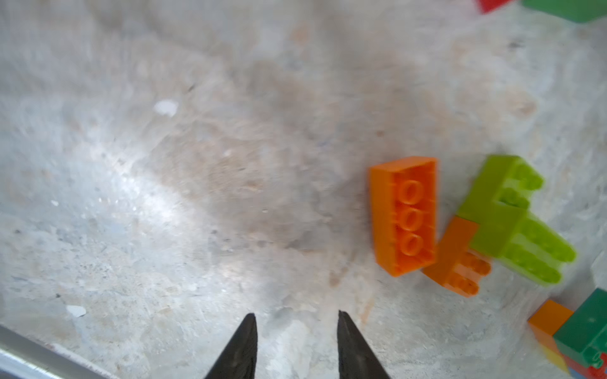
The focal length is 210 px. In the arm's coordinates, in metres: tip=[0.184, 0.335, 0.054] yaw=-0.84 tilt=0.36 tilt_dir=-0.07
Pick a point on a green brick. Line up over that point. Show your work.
Green brick: at (506, 183)
Going straight down, the gripper lands at: (278, 270)
Gap right in the picture ≈ 0.153 m
Gap up in the picture ≈ 0.051 m
Picture right, in the arm's axes = (cos(yaw), sin(yaw)) = (cos(-0.84), sin(-0.84)) = (0.667, -0.745)
Picture up, in the arm's axes = (-sin(yaw), cos(yaw)) = (0.745, 0.667)
Move = gap right * picture right + gap up * picture up = 0.153 * (0.667, -0.745) + 0.051 * (0.745, 0.667) = (0.140, -0.080) m
Target = tip + move = (0.184, 0.335) + (0.140, -0.080) = (0.324, 0.255) m
Distance to move = sqrt(0.140^2 + (-0.080)^2) = 0.161 m
Lined up before the move (within 0.02 m)? 0.161 >= 0.02, so no
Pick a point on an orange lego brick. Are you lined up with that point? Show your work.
Orange lego brick: at (403, 180)
Going straight down, the gripper lands at: (278, 270)
Gap right in the picture ≈ 0.068 m
Gap up in the picture ≈ 0.055 m
Picture right, in the arm's axes = (cos(yaw), sin(yaw)) = (cos(-0.84), sin(-0.84)) = (0.667, -0.745)
Picture up, in the arm's axes = (-sin(yaw), cos(yaw)) = (0.745, 0.667)
Move = gap right * picture right + gap up * picture up = 0.068 * (0.667, -0.745) + 0.055 * (0.745, 0.667) = (0.086, -0.014) m
Target = tip + move = (0.184, 0.335) + (0.086, -0.014) = (0.270, 0.321) m
Distance to move = sqrt(0.086^2 + (-0.014)^2) = 0.087 m
Lined up (within 0.02 m)? 0.087 >= 0.02, so no
